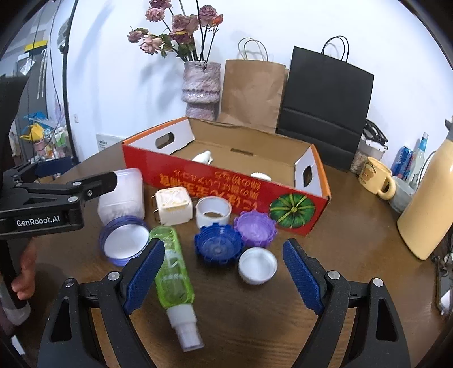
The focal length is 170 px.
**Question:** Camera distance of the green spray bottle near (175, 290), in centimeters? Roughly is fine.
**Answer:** 13 centimeters

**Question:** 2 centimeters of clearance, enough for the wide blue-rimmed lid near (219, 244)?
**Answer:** no

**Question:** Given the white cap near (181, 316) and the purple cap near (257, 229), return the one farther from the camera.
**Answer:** the purple cap

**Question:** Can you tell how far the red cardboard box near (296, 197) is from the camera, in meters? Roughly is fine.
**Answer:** 0.19 meters

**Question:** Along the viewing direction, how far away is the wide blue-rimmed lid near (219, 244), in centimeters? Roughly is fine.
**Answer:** 19 centimeters

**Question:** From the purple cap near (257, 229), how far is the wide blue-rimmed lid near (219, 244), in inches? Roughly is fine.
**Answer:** 2 inches

